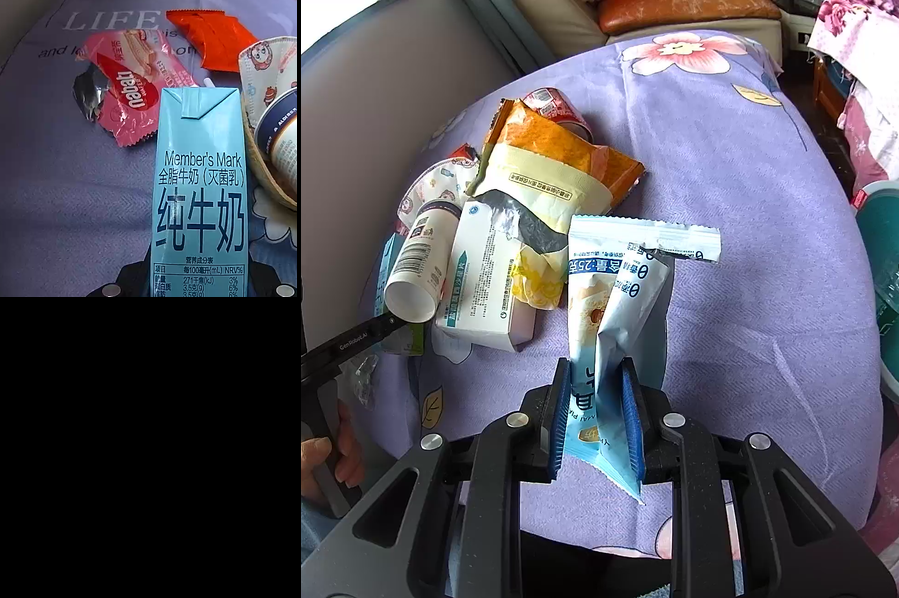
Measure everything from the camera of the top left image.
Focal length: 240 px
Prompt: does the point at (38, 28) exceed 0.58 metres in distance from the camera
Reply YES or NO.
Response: NO

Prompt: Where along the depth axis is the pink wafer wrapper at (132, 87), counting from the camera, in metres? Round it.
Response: ~0.17 metres

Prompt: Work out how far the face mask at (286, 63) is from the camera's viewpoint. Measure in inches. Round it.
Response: ~5 inches

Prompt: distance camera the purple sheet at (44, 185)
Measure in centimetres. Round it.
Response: ~14 centimetres

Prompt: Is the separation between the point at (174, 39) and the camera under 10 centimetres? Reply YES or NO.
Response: NO

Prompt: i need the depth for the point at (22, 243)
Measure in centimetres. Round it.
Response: ~13 centimetres

